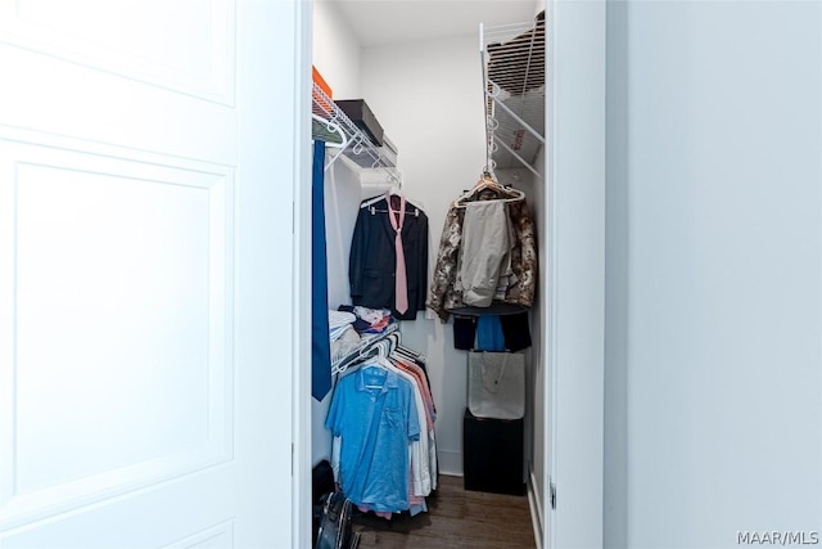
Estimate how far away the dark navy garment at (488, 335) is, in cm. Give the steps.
Opposite edges: (490, 314), (490, 351)
True size ≈ 24.2 cm
Apparent size = 351 - 314 = 37 px
Focal length ≈ 410 px
Depth = focal length · true size / apparent size = 410 · 24.2 / 37 = 268.2 cm
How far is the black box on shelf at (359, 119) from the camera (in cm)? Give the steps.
Opposite edges: (337, 100), (381, 146)
True size ≈ 31.5 cm
Apparent size = √((381 - 337)² + (146 - 100)²) = 64 px
Depth = focal length · true size / apparent size = 410 · 31.5 / 64 = 201.8 cm
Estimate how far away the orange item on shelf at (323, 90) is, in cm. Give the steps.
Opposite edges: (312, 65), (329, 114)
True size ≈ 21.7 cm
Apparent size = √((329 - 312)² + (114 - 65)²) = 52 px
Depth = focal length · true size / apparent size = 410 · 21.7 / 52 = 171.1 cm
